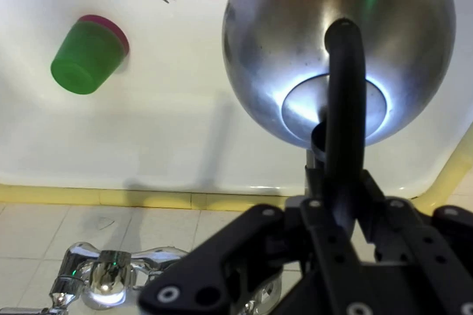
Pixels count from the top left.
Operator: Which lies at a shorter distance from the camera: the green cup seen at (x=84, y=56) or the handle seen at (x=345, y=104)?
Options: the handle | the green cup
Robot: the handle
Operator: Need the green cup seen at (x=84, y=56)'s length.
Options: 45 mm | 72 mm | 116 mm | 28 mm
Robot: 116 mm
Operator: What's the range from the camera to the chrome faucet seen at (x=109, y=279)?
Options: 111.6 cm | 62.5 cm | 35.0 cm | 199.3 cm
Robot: 35.0 cm
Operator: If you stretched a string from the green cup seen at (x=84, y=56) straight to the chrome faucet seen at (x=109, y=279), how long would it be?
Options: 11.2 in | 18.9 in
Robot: 11.2 in
